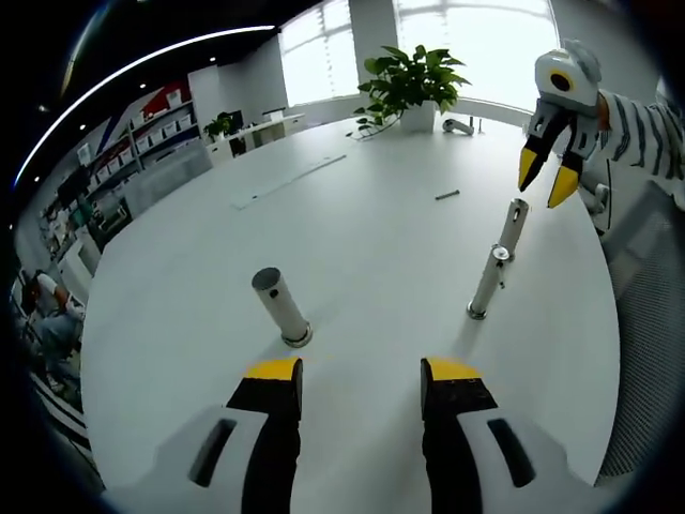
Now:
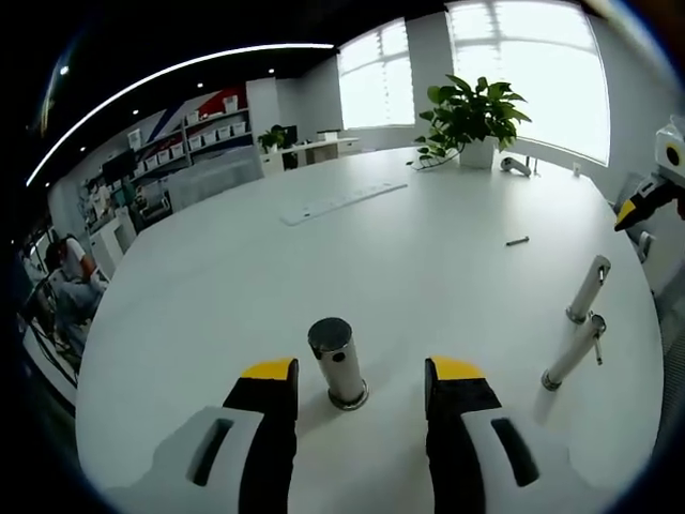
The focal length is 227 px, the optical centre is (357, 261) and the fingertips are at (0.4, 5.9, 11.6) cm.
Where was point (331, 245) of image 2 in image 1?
[278, 220]
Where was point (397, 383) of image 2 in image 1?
[334, 321]
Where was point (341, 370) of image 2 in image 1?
[279, 306]
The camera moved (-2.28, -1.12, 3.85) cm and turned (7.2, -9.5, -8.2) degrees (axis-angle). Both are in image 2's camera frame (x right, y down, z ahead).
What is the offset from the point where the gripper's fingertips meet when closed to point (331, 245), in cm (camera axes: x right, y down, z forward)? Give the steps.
Same point in image 1: (278, 220)
Lens distortion: small
Without the rotation = (278, 220) rotated by (-7.2, 9.5, 8.2) degrees = (323, 242)
Parallax in x = 323 - 331 = -8 px, too small to triangulate
Depth ≈ 28.8 cm
Right of the camera = (x - centre x) × depth / focal length = (331 - 357) × 28.8 / 227 = -3.3 cm
Down from the camera = (y - centre y) × depth / focal length = (245 - 261) × 28.8 / 227 = -2.0 cm
Offset = (right, down, depth) - fingertips = (-3.3, -2.0, 28.8) - (0.4, 5.9, 11.6) = (-3.7, -7.9, 17.2) cm
If I closed now, would that point be between the fingertips? no
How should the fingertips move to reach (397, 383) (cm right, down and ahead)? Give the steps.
Same point in image 1: (334, 321)
Lens distortion: too large to triangulate
Depth ≈ 12.9 cm
Right of the camera ≈ 2.5 cm
Down from the camera ≈ 7.9 cm
Offset = (right, down, depth) - fingertips = (2.5, 7.9, 12.9) - (0.4, 5.9, 11.6) = (2.1, 2.0, 1.3) cm
If I closed now, would that point be between the fingertips? no
